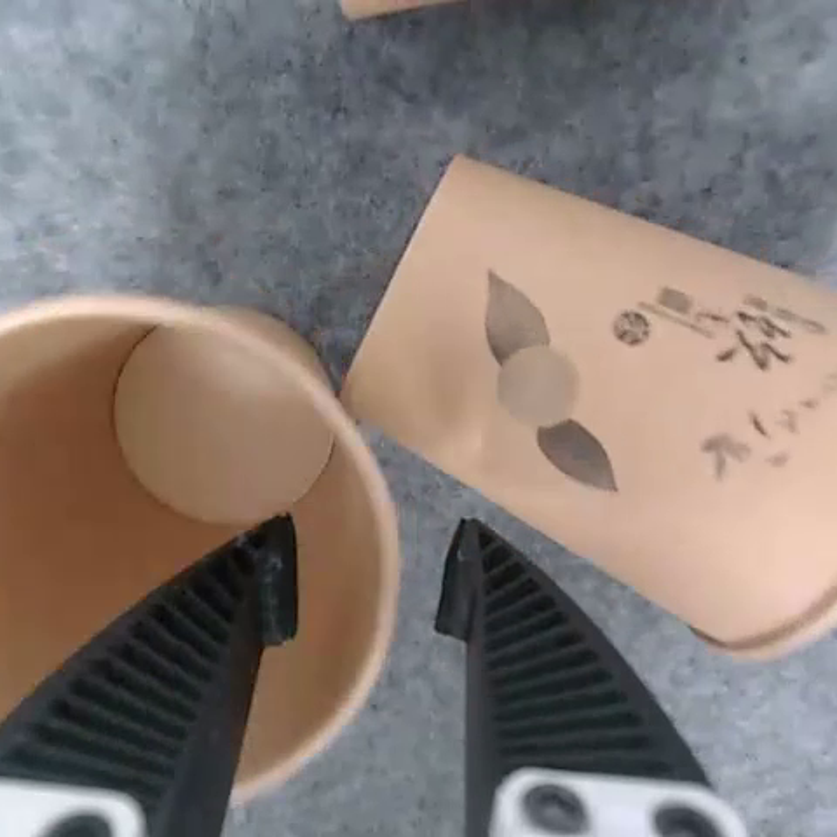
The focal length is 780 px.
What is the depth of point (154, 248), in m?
0.18
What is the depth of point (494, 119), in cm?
17.1
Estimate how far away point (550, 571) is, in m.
0.20
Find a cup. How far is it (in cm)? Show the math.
Pixel: (680, 408)
Opposite edges: (580, 553), (725, 252)
Span in pixels = sqrt((725 - 580)^2 + (553 - 252)^2) = 334 px
Actual span: about 5.5 cm
Distance = focal length * actual span / span in pixels = 780 * 5.5 / 334 = 12.8 cm
